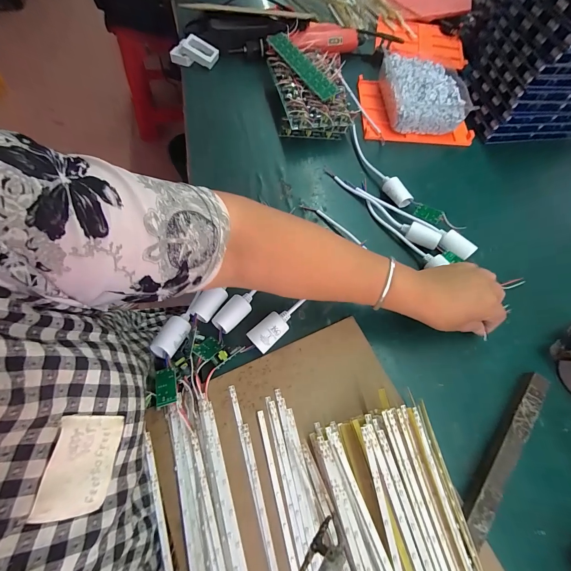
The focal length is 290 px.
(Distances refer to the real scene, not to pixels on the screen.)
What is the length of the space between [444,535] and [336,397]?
13.9cm

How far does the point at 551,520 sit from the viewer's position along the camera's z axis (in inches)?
12.59

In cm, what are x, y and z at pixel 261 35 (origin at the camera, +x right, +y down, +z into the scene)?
(-4.7, -49.5, 58.1)

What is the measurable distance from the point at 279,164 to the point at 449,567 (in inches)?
19.79

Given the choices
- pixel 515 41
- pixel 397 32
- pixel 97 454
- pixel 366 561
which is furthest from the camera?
pixel 397 32

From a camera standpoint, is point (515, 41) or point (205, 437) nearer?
point (205, 437)

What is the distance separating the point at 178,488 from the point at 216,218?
252 millimetres

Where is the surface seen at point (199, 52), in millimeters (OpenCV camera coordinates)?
(-170, -459, 578)

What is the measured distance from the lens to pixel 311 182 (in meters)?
0.469

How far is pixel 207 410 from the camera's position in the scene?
1.019 feet

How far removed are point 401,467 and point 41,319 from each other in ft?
1.006

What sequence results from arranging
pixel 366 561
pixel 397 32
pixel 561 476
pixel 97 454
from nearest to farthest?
1. pixel 97 454
2. pixel 366 561
3. pixel 561 476
4. pixel 397 32

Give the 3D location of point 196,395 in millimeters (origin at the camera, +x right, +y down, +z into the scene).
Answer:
(-95, 118, 315)

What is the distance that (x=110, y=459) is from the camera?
204 mm

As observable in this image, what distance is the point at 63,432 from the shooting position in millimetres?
185

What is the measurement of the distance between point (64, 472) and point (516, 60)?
752 millimetres

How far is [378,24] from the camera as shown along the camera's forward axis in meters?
0.675

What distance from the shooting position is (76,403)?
195 millimetres

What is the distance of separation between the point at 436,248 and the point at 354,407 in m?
0.246

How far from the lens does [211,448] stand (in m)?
0.295

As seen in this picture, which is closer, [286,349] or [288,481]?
[288,481]

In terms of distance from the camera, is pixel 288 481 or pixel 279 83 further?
pixel 279 83

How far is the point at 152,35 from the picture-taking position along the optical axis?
3.993 feet
